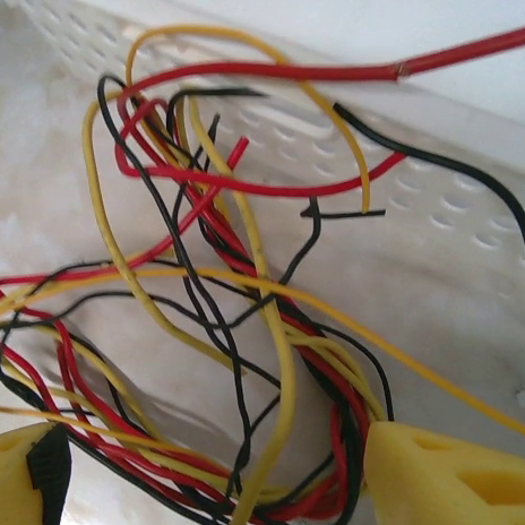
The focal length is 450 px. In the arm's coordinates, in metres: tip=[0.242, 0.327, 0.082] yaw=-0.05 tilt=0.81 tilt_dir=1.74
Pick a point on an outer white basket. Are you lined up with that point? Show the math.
Outer white basket: at (436, 274)
Going straight down, the gripper lands at: (260, 439)
Offset right in the picture ≈ 0.068 m
Offset up in the picture ≈ 0.057 m
Picture right, in the arm's axes = (cos(yaw), sin(yaw)) = (cos(-0.05), sin(-0.05)) = (0.999, -0.050)
Picture up, in the arm's axes = (-sin(yaw), cos(yaw)) = (0.050, 0.999)
Move = offset right × picture right + offset up × picture up = 0.068 × (0.999, -0.050) + 0.057 × (0.050, 0.999) = (0.071, 0.054) m
Target = tip + move = (0.242, 0.327) + (0.071, 0.054) = (0.313, 0.381) m
Length of the move = √(0.071² + 0.054²) = 0.089 m
Lined up (within 0.02 m)? 0.089 ≥ 0.02, so no
